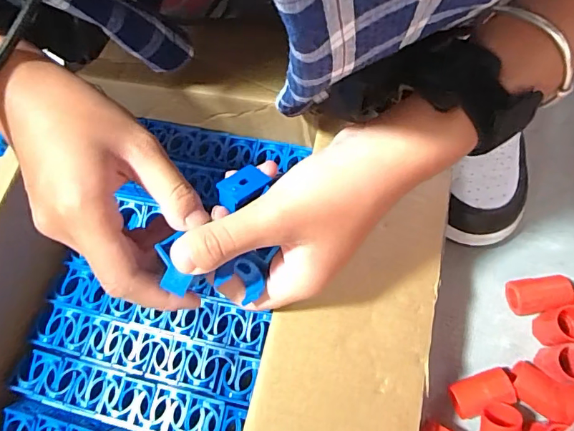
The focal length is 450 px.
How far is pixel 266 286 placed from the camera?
238mm

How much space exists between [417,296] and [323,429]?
97 mm

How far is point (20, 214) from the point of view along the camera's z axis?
0.33m

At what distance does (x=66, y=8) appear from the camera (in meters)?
0.23

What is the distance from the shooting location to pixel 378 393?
26.2 centimetres

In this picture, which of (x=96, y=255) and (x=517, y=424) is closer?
(x=96, y=255)

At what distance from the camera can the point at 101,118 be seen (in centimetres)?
21.8

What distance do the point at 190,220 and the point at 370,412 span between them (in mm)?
149

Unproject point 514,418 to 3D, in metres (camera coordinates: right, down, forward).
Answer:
(0.142, 0.127, 0.284)

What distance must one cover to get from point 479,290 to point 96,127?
0.949 ft

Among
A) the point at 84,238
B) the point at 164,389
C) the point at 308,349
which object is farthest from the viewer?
the point at 164,389

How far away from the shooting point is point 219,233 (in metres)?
0.20

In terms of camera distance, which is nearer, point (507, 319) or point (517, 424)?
point (517, 424)

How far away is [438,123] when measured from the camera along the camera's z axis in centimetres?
20.1

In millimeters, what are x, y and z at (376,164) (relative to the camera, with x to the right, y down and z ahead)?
(41, -23, 203)

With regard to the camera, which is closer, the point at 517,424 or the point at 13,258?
the point at 517,424

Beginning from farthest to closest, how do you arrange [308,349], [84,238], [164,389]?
1. [164,389]
2. [308,349]
3. [84,238]

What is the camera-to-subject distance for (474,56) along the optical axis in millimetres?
209

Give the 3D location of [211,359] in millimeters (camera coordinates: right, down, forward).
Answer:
(-54, 102, 321)

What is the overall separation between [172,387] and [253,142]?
19.2 centimetres

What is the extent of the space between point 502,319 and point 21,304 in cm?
36.4

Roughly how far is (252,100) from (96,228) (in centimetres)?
16.1

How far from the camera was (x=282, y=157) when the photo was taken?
35.6cm
